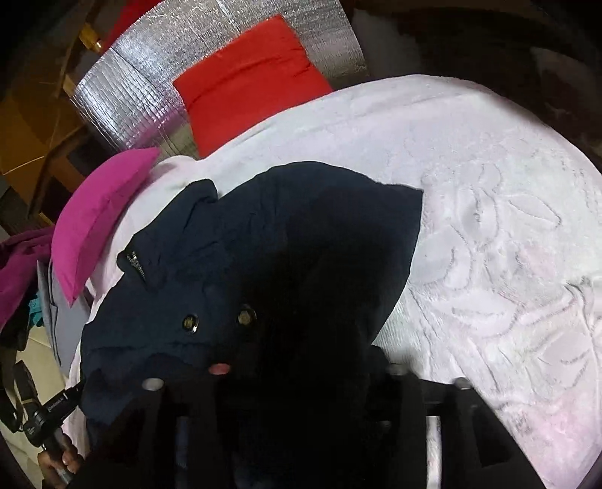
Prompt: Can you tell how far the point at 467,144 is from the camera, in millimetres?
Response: 178 millimetres

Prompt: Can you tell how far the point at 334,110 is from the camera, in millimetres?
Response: 334 millimetres

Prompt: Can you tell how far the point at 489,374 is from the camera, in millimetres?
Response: 88 millimetres

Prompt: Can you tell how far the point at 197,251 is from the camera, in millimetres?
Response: 202 millimetres

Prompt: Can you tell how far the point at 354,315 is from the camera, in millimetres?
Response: 104 millimetres

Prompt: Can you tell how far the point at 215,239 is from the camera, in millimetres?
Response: 196 millimetres

